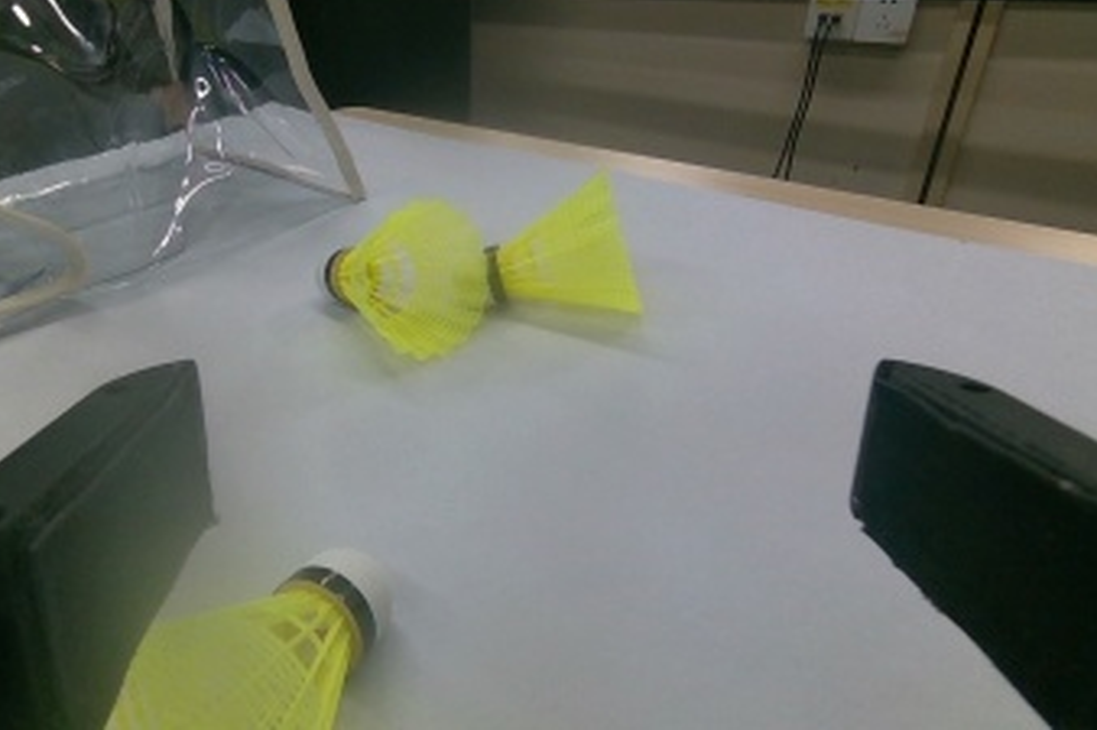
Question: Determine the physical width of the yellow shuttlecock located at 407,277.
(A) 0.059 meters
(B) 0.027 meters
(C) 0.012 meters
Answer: A

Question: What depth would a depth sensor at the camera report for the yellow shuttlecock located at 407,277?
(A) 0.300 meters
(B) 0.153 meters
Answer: A

